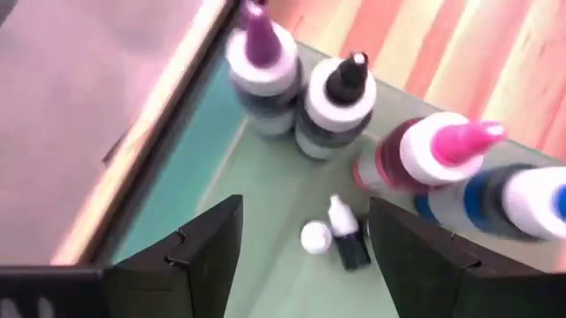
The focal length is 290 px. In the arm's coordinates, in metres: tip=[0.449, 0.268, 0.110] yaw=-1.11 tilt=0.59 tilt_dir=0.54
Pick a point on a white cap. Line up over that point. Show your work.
White cap: at (315, 233)
Going straight down, the gripper lands at: (307, 220)
Error right in the picture ≈ 0.003 m
Error up in the picture ≈ -0.009 m
Picture right, in the arm's axes = (cos(yaw), sin(yaw)) = (cos(-1.11), sin(-1.11)) = (0.445, -0.896)
Picture up, in the arm's axes = (-sin(yaw), cos(yaw)) = (0.896, 0.445)
Move = error right * picture right + error up * picture up = 0.003 * (0.445, -0.896) + (-0.009) * (0.896, 0.445) = (-0.007, -0.007) m
Goal = tip + move = (0.449, 0.268) + (-0.007, -0.007) = (0.442, 0.261) m
Distance to move = sqrt((-0.007)^2 + (-0.007)^2) = 0.010 m
Lined up to begin with (within 0.02 m)? 0.010 < 0.02, so yes
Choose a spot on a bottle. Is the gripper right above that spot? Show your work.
Bottle: at (334, 114)
Going straight down, the gripper lands at: (307, 220)
Error right in the picture ≈ 0.010 m
Error up in the picture ≈ 0.038 m
Picture right, in the arm's axes = (cos(yaw), sin(yaw)) = (cos(-1.11), sin(-1.11)) = (0.445, -0.896)
Picture up, in the arm's axes = (-sin(yaw), cos(yaw)) = (0.896, 0.445)
Move = error right * picture right + error up * picture up = 0.010 * (0.445, -0.896) + 0.038 * (0.896, 0.445) = (0.038, 0.008) m
Goal = tip + move = (0.449, 0.268) + (0.038, 0.008) = (0.487, 0.276) m
Distance to move = sqrt(0.038^2 + 0.008^2) = 0.039 m
Lined up (within 0.02 m)? 0.039 >= 0.02, so no
